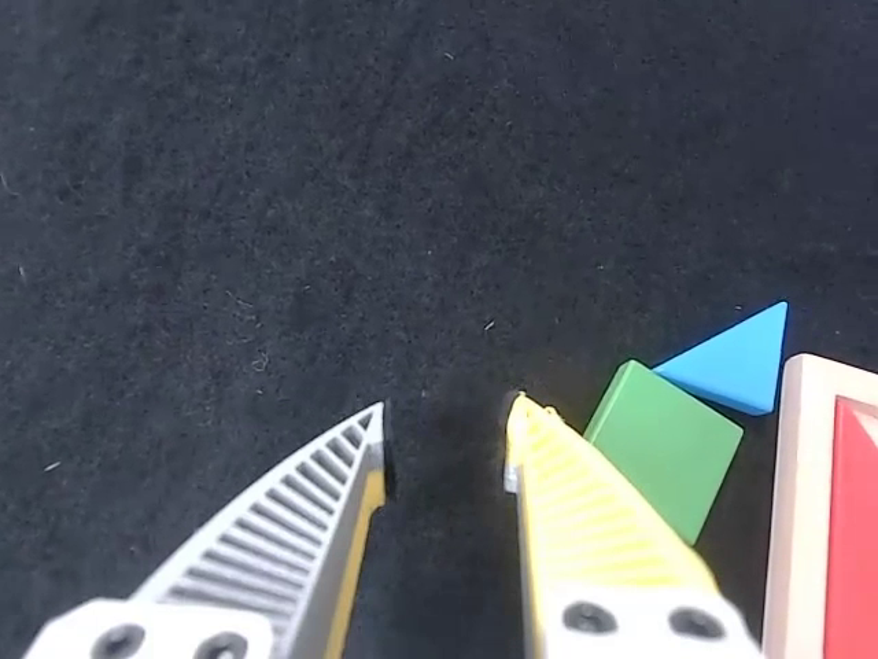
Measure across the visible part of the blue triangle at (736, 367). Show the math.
Actual span ≈ 2.4 cm
Edge pixels: (719, 334), (761, 414)
Span in pixels = sqrt((761 - 719)^2 + (414 - 334)^2) = 90 px
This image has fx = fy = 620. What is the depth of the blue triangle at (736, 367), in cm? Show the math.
Depth = focal length * actual span / span in pixels = 620 * 2.4 / 90 = 16.5 cm
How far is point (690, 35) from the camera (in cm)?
21.5
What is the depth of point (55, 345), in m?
0.159
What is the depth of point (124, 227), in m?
0.171
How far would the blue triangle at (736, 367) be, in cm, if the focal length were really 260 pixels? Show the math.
Depth = focal length * actual span / span in pixels = 260 * 2.4 / 90 = 6.9 cm
